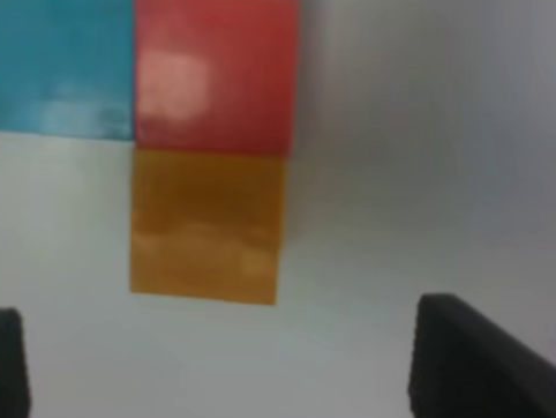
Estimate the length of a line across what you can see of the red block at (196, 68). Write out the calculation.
Physical size ≈ 4.0 cm
Edges: (136, 64), (296, 75)
Size in the image = √((296 - 136)² + (75 - 64)²) = 160 px
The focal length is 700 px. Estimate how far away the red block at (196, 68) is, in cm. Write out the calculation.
Depth = focal length × physical size / size in the image = 700 × 4.0 / 160 = 17.5 cm
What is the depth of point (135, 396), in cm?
25.0
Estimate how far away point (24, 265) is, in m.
0.244
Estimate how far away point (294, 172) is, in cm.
23.0
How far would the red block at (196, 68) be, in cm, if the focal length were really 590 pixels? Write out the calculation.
Depth = focal length × physical size / size in the image = 590 × 4.0 / 160 = 14.8 cm
